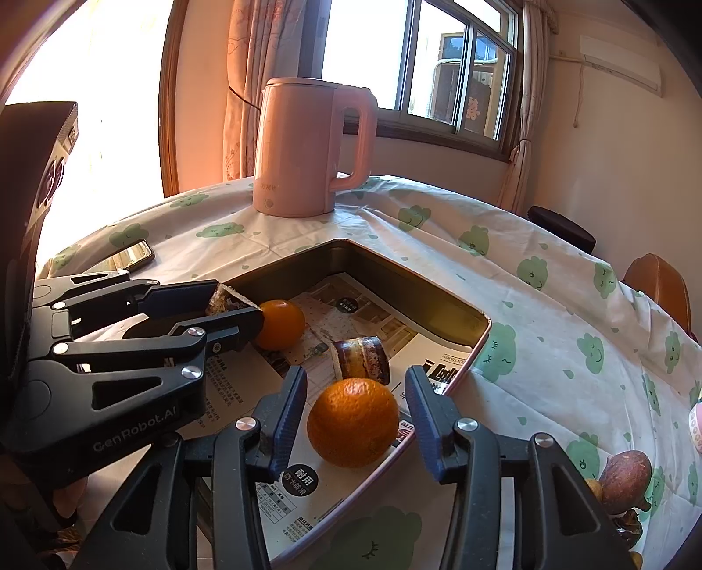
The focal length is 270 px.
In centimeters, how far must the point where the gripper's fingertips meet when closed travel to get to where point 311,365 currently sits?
5.7

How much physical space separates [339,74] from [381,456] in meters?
1.371

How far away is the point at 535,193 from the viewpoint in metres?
1.852

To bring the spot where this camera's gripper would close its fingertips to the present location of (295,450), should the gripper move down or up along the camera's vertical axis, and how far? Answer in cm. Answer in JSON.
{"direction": "down", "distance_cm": 4.4}

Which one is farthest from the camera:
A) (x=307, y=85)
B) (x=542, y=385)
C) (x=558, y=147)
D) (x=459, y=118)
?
(x=558, y=147)

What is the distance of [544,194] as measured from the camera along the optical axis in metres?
1.797

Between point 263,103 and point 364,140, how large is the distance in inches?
6.44

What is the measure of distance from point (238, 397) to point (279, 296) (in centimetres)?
9.3

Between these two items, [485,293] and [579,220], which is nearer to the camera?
[485,293]

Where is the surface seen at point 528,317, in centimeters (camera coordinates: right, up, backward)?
(18.6, -1.6, -24.5)

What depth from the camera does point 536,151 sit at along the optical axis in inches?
65.61

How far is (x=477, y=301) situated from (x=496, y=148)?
2.112m

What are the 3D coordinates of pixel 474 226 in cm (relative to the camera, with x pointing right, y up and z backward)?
(16.6, 10.5, -33.6)

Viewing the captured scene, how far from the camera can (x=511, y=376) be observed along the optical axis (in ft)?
0.594

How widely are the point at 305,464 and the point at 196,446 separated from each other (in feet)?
0.240

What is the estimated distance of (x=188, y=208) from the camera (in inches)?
13.29

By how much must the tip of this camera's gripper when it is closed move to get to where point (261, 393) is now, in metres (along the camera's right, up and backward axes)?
(-0.059, -0.021, -0.025)

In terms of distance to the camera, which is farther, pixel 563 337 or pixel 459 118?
pixel 459 118

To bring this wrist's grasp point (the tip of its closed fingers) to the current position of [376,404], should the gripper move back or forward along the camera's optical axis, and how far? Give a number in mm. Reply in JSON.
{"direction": "back", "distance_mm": 23}

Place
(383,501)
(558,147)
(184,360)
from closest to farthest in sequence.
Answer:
(184,360) < (383,501) < (558,147)

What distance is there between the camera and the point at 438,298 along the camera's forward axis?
0.192m

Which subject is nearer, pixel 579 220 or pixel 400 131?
pixel 400 131

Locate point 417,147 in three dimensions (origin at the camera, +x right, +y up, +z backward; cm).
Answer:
(34.1, 83.9, -126.2)

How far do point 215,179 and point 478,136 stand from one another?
5.675ft

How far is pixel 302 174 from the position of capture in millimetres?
347

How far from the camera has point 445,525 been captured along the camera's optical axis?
0.098 meters

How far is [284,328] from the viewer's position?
6.62 inches
